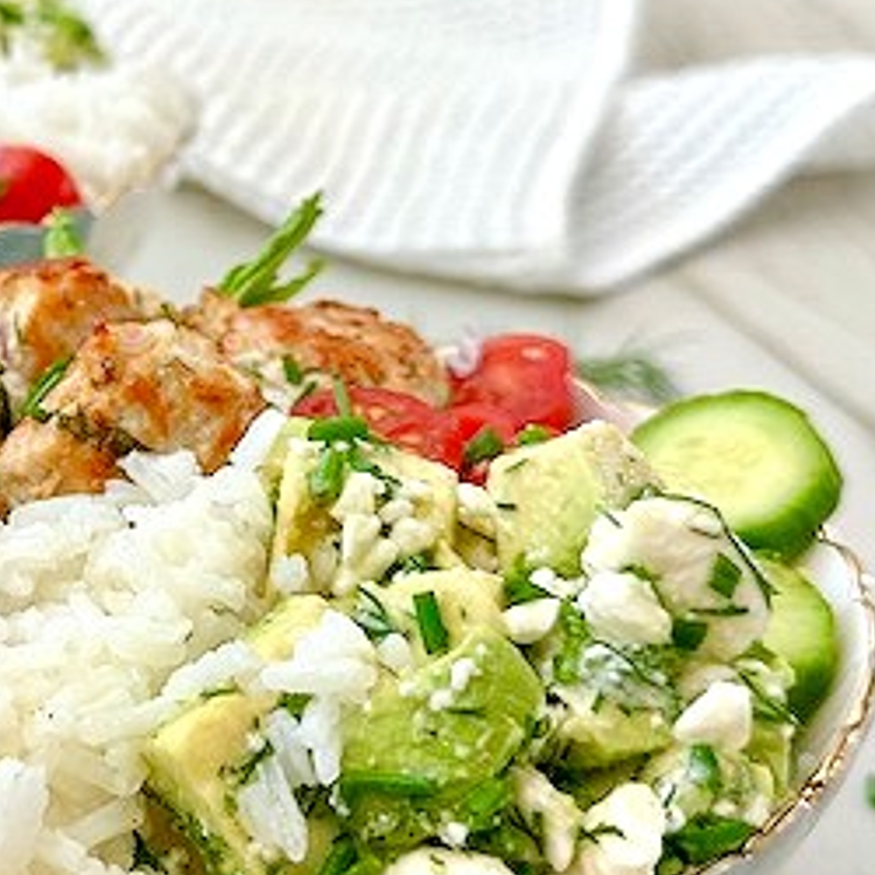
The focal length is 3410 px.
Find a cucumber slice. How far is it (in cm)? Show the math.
Pixel: (747, 463)
Opposite edges: (652, 414), (834, 509)
Apparent size = √((834 − 652)² + (509 − 414)²) = 205 px
Physical size ≈ 2.7 cm
Depth = focal length × physical size ÷ apparent size = 3410 × 2.7 ÷ 205 = 44.9 cm
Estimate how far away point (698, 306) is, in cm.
66.9
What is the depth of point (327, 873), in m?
0.388
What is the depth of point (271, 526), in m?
0.416
